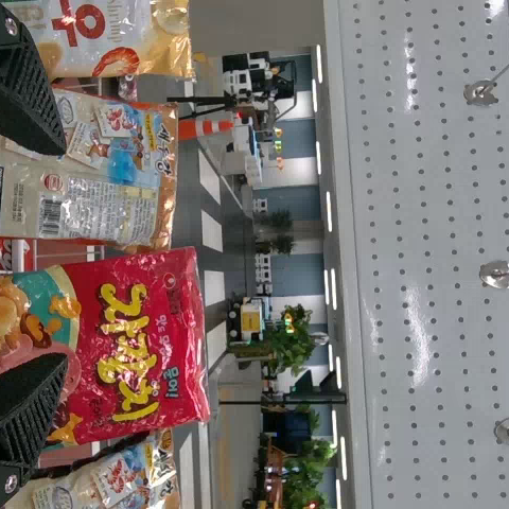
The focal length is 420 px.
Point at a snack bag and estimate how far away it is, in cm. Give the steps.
Position in the image: (125, 318)
Edges: (62, 265), (82, 442)
Apparent size = √((82 − 62)² + (442 − 265)²) = 178 px
Real size ≈ 16.1 cm
Depth = focal length × real size ÷ apparent size = 420 × 16.1 ÷ 178 = 38.0 cm
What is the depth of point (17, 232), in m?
0.368
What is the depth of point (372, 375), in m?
0.384
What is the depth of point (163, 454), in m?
0.411
